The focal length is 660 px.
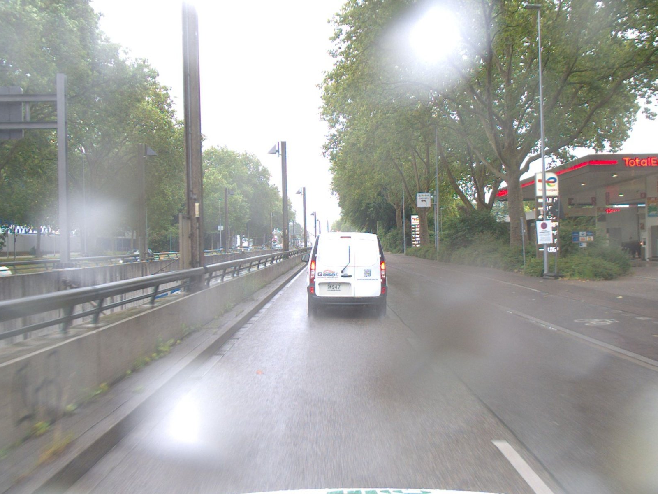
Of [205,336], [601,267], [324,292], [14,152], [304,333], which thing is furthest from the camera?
[14,152]

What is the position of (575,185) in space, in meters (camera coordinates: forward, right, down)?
(45.31, 16.95, -4.06)

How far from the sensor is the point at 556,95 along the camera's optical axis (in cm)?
3363

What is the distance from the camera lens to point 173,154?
6568 centimetres

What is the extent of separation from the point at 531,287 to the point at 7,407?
746 inches

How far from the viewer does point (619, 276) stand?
26272 mm

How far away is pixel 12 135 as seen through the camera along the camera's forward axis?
1016 inches

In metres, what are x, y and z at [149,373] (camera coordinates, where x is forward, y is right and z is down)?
(7.70, -2.07, 1.38)

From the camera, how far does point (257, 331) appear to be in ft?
39.7

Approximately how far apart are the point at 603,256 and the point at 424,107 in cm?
2231

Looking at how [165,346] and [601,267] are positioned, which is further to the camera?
[601,267]

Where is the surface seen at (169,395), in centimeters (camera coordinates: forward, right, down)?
(675, -161, 143)

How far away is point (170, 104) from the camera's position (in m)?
68.2

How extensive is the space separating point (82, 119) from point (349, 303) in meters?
46.3

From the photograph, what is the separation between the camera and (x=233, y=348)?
33.5 feet

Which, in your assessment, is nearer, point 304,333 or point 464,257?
point 304,333

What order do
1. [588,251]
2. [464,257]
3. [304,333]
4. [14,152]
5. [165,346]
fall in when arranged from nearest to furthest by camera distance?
[165,346] → [304,333] → [588,251] → [464,257] → [14,152]

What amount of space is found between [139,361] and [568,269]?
20.7m

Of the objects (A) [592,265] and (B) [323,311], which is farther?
(A) [592,265]

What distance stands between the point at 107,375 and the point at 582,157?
35.2 metres

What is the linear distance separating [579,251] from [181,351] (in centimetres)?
2536

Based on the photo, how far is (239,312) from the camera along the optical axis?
1351cm

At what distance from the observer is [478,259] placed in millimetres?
36919
